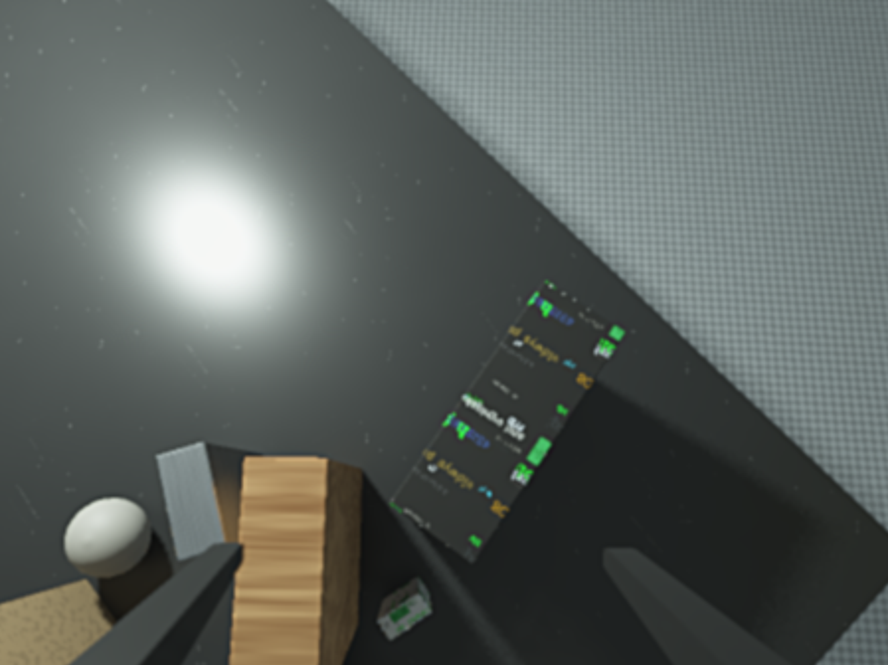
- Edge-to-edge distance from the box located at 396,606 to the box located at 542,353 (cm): 3.8
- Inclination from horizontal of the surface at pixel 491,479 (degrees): 0
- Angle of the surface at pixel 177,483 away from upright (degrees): 90
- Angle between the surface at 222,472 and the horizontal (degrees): 90
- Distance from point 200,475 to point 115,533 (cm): 12.2
